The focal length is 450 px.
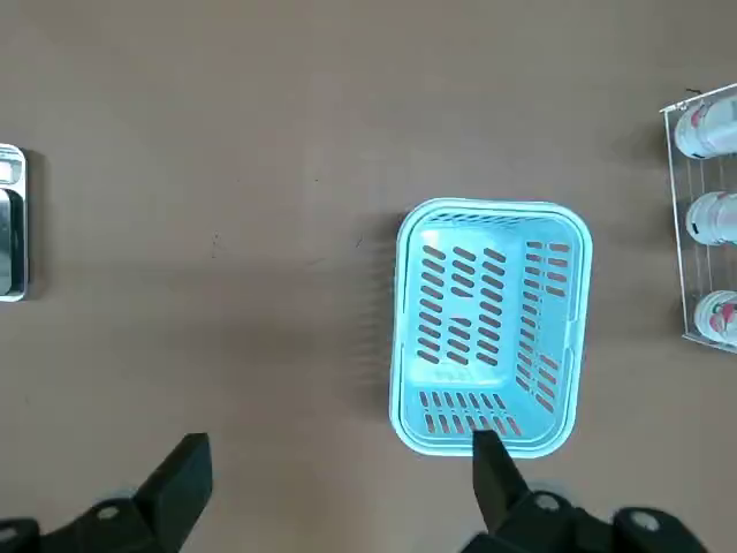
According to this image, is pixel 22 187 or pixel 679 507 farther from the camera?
pixel 679 507

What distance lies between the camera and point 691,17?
571 millimetres

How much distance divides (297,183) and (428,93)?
208 mm

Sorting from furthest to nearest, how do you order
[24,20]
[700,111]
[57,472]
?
[57,472] > [24,20] > [700,111]

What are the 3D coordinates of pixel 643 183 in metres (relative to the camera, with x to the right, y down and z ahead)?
(0.367, -0.128, 0.595)

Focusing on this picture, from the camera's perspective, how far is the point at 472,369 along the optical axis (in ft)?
2.052

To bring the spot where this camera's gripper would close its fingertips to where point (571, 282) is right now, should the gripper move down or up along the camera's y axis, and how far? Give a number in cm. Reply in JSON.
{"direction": "up", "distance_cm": 5.0}

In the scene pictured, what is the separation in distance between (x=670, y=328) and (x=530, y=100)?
1.219ft

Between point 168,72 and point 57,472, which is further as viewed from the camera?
point 57,472

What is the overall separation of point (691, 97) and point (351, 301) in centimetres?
52.4

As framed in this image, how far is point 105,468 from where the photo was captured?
2.079ft

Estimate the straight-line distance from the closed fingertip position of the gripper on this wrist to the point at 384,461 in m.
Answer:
0.526

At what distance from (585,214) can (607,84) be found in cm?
17.1

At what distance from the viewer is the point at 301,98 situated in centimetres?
58.0

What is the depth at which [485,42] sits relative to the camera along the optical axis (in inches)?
22.55

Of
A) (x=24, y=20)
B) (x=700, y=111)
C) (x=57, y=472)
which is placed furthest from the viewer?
(x=57, y=472)

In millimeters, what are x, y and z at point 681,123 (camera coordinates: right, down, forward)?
(389, -193, 553)

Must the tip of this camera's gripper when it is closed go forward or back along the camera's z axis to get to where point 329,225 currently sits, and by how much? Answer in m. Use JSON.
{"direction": "forward", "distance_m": 0.444}

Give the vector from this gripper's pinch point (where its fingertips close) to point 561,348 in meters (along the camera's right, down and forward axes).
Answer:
(0.220, 0.023, 0.335)

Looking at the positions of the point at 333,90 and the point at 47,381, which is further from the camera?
the point at 47,381

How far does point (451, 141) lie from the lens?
1.927 feet

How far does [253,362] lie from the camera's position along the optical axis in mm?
620

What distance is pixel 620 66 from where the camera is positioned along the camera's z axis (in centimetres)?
57.7

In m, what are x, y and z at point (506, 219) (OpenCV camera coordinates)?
(0.158, -0.069, 0.518)

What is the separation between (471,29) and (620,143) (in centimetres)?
24.7

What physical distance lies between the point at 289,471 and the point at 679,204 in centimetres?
65.6

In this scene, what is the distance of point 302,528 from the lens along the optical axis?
25.50 inches
